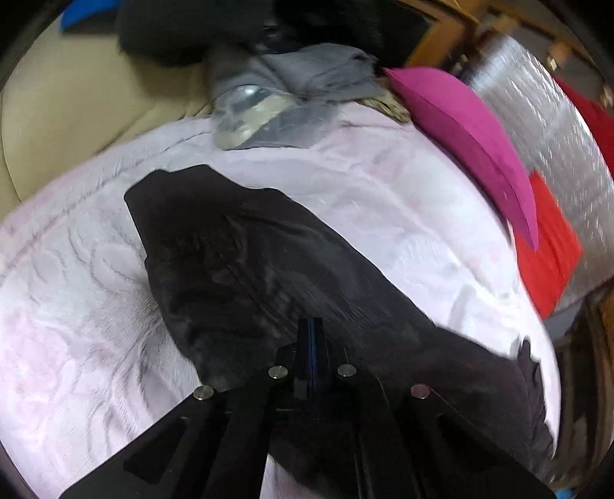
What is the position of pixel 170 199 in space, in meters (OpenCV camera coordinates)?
(-0.094, -0.046, 0.141)

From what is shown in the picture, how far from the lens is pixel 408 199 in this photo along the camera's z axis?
0.342 m

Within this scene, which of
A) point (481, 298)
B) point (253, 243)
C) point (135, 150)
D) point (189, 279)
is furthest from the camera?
point (481, 298)

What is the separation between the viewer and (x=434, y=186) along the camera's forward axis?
33.0cm

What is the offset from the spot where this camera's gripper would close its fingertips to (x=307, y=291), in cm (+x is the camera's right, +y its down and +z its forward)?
(0.2, -2.0, 0.6)

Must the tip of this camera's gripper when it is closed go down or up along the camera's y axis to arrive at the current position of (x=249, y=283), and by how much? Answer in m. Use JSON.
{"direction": "up", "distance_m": 0.024}

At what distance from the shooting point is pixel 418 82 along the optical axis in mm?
258

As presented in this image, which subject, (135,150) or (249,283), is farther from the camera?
(135,150)

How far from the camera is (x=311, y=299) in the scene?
0.135 m

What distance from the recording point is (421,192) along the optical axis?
13.24 inches

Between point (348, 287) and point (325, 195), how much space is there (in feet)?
0.451

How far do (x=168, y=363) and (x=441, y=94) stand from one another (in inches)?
18.01

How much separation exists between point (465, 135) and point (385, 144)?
139 mm

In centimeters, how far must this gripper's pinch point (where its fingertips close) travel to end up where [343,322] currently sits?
2.4

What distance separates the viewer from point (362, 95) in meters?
0.296

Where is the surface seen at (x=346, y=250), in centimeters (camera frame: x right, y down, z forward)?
(2.7, -0.9, 15.5)

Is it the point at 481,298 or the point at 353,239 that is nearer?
the point at 353,239

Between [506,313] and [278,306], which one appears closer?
[278,306]

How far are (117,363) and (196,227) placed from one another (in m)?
0.095

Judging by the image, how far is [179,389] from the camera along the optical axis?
0.100 m

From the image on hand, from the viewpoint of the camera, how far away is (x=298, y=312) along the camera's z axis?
0.421 feet

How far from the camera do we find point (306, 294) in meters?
0.135

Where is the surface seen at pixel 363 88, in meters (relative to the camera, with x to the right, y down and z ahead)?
(0.091, -0.278, 0.290)

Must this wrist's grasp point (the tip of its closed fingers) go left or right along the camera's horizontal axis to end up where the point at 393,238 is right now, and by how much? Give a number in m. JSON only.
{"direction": "right", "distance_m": 0.098}

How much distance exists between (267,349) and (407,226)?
244 mm

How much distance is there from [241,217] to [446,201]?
33.7cm

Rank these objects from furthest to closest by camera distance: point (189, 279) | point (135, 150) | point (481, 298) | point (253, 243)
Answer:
1. point (481, 298)
2. point (135, 150)
3. point (253, 243)
4. point (189, 279)
